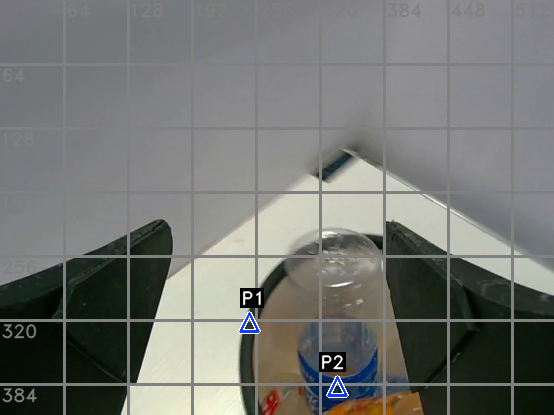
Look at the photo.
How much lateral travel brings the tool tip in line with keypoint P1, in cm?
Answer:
2.0 to the left
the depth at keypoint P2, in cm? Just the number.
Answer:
27.9
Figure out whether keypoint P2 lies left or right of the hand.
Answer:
right
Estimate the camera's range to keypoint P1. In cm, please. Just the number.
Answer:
24.5
